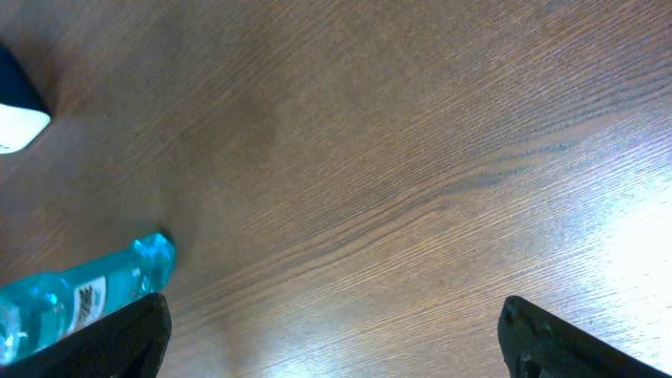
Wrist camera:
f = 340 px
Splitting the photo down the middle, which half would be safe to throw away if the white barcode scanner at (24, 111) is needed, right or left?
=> Right.
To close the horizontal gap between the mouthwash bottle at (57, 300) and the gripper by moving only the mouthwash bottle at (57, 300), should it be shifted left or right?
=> Right.
